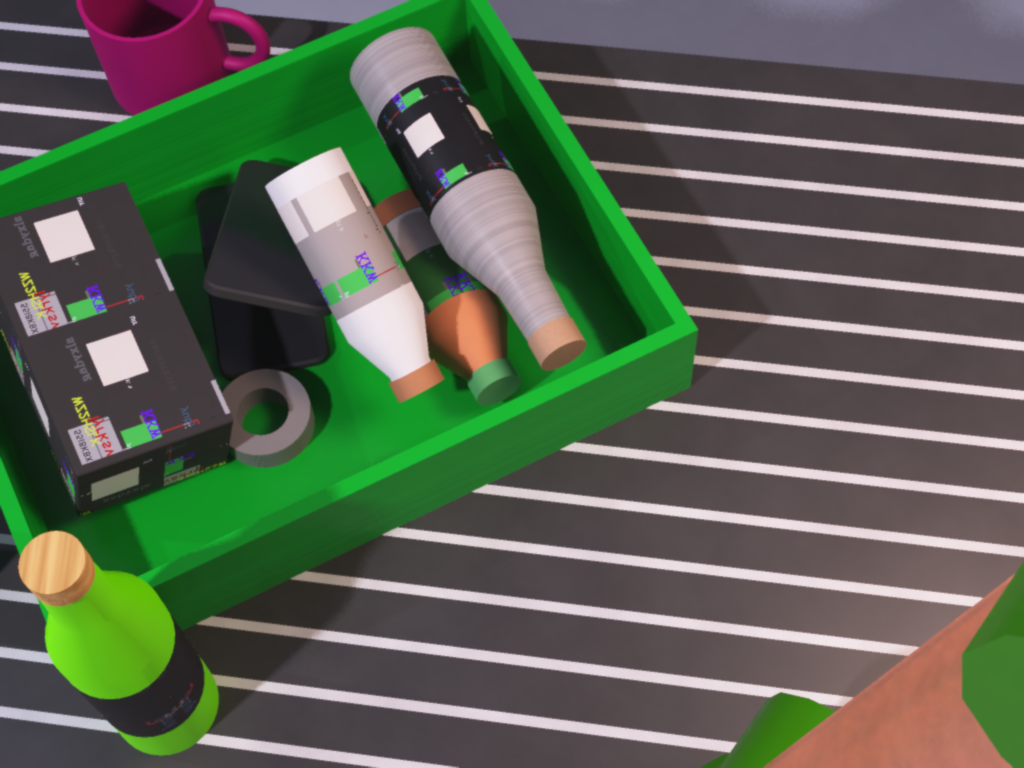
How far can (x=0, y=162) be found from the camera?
112.1 centimetres

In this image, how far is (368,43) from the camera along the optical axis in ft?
3.530

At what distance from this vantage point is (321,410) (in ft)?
3.361

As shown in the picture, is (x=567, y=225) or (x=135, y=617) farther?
(x=567, y=225)

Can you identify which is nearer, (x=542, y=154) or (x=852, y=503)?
(x=852, y=503)

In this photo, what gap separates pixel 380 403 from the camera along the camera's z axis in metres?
1.025

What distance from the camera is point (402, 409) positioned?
1023 millimetres

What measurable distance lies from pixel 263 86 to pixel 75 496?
294mm

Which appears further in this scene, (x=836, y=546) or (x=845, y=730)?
(x=836, y=546)

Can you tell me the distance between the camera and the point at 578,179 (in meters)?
1.020

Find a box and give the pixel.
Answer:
(107, 350)

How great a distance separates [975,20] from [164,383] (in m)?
1.610

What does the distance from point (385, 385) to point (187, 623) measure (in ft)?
0.624

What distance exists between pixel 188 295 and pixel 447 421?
193 mm

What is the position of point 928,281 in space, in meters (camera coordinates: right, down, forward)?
(0.266, -0.065, 1.053)

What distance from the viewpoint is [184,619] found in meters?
0.955

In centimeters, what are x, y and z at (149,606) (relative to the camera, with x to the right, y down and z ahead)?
(-17.9, 11.0, 81.5)

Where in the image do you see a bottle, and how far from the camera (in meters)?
(357, 269), 0.935 meters

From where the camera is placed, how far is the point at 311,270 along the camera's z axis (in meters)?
0.950
